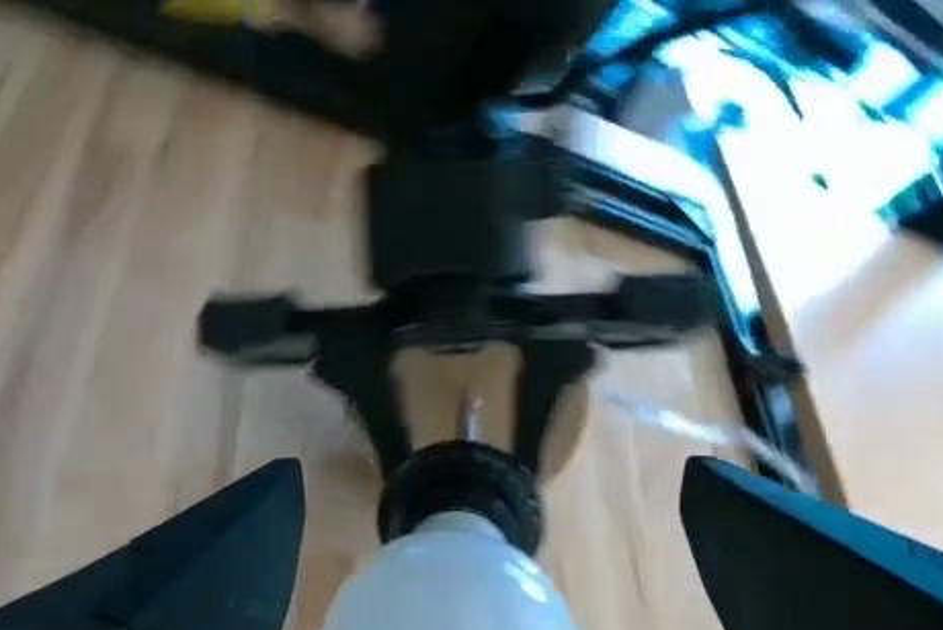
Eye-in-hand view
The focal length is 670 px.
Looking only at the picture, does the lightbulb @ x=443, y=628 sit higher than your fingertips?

no

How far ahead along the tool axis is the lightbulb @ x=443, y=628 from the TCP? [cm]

1.0 centimeters

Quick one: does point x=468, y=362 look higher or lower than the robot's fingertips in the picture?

higher

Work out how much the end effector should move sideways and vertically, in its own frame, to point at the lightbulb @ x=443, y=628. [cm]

0.9 centimeters left; 3.9 centimeters down

